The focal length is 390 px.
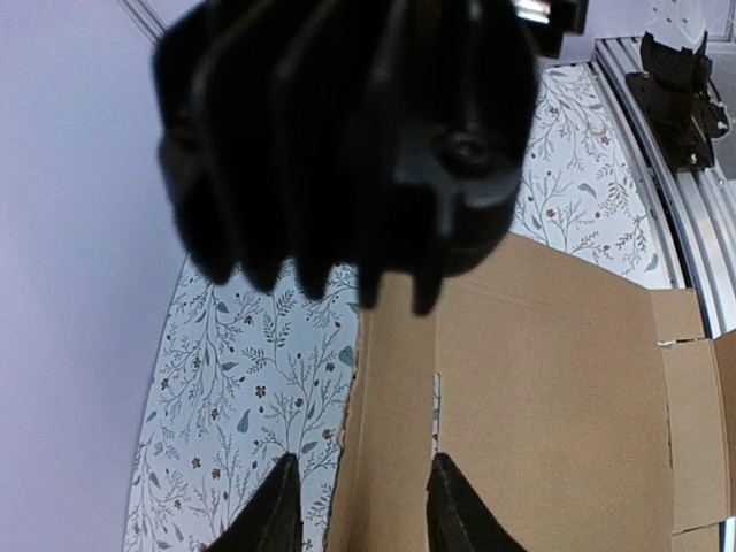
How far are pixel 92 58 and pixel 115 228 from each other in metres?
0.288

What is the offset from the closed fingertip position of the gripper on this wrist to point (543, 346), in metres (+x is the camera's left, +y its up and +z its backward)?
(-0.122, 0.000, -0.154)

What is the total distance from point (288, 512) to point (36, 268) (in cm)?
52.0

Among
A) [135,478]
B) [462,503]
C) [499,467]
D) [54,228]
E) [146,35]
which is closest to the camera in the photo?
[462,503]

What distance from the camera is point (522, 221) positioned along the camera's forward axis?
428mm

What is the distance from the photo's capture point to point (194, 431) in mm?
471

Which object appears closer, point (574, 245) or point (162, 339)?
point (574, 245)

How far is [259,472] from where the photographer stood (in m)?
0.409

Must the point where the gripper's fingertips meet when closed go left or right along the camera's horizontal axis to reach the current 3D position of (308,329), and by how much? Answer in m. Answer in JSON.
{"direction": "left", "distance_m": 0.069}

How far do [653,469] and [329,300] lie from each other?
15.74 inches

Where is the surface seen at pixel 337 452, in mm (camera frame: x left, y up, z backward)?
(29, -194, -387)

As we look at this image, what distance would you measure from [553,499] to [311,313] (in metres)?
0.357

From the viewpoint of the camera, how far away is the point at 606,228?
38.1 centimetres

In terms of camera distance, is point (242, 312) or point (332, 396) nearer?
point (332, 396)

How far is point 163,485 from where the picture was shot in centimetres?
44.7

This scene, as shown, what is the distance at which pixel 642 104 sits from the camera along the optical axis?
0.415m

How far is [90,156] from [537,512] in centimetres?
67.1

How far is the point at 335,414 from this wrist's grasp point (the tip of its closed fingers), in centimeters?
33.6

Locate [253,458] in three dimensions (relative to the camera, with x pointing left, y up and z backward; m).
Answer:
(0.133, -0.226, -0.421)

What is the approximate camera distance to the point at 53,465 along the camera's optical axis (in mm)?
364

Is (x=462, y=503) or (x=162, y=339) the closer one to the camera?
(x=462, y=503)

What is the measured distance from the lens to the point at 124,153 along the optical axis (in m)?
0.537

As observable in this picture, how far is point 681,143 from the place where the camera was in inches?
14.40

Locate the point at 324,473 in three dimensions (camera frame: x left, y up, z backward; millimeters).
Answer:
(42, -218, -381)

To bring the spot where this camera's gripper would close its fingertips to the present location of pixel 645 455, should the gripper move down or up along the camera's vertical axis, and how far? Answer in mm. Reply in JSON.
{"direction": "down", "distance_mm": 99}

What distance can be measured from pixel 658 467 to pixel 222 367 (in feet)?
1.696

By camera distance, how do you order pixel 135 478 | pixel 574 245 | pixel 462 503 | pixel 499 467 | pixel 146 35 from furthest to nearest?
1. pixel 146 35
2. pixel 135 478
3. pixel 574 245
4. pixel 499 467
5. pixel 462 503
